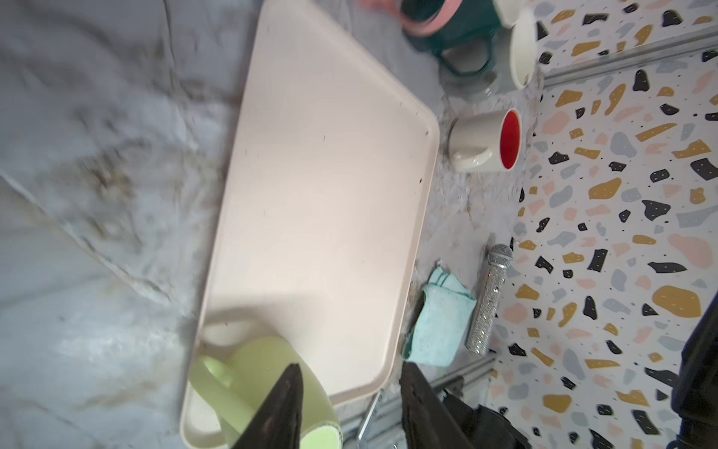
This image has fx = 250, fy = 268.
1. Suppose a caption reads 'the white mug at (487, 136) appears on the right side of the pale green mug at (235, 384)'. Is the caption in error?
no
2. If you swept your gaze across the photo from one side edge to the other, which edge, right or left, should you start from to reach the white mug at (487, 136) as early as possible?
right
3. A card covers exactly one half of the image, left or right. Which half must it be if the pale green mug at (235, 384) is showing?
right
